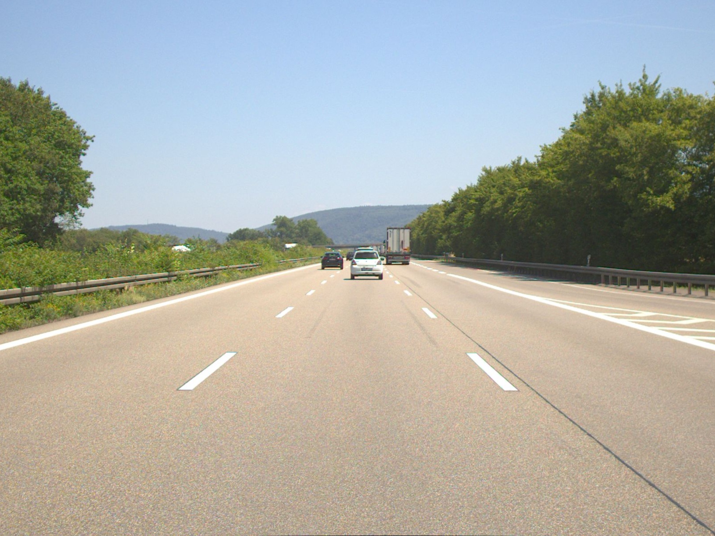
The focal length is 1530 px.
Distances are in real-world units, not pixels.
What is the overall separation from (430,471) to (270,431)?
264 centimetres

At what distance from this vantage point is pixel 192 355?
21646 millimetres

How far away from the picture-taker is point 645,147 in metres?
70.3

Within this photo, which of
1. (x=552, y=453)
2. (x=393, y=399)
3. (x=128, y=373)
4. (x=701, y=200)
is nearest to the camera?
(x=552, y=453)

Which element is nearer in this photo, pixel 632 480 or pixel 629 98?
pixel 632 480

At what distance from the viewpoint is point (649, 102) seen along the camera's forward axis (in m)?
75.9

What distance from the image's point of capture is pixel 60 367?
19.2m

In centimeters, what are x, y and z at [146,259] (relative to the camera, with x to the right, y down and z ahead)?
(-741, -29, 5394)

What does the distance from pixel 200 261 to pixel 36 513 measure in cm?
5528

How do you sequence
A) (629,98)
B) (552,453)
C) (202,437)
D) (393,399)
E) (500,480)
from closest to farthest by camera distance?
(500,480)
(552,453)
(202,437)
(393,399)
(629,98)

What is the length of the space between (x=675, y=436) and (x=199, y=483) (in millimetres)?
4411

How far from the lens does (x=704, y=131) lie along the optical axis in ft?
235

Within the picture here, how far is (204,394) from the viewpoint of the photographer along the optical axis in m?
15.9

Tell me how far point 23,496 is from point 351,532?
2275 millimetres

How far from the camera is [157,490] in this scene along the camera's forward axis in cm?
963

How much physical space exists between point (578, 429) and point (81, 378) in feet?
22.4

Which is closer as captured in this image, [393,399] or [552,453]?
[552,453]

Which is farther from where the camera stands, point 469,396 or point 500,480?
point 469,396

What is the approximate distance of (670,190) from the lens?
69331mm

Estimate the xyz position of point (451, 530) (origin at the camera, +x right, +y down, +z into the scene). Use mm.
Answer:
(512, 1427, 8371)

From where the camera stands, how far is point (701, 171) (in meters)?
68.7

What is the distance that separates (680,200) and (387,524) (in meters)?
61.4

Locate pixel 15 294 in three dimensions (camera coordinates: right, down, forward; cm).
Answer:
(-673, 51, 3023)
